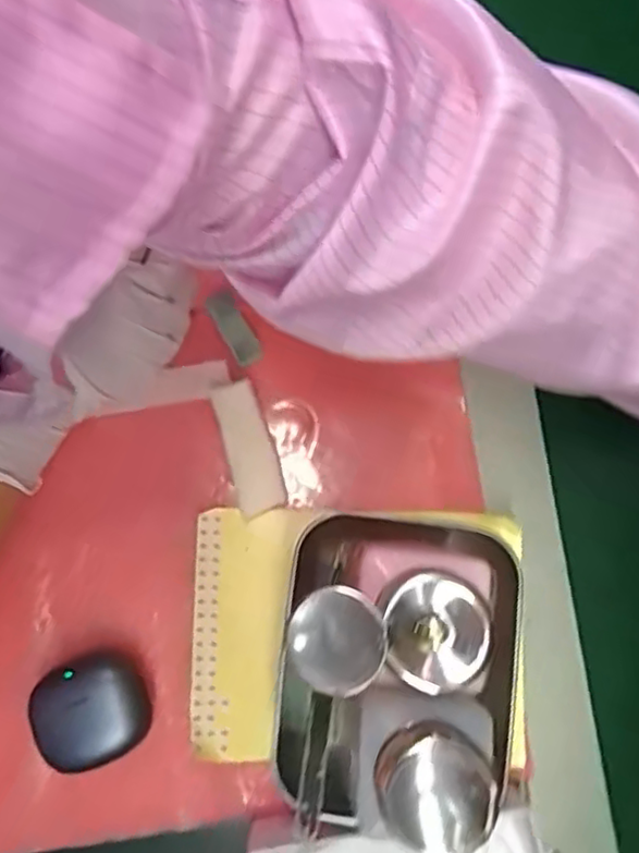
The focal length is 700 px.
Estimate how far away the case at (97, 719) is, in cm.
34.3
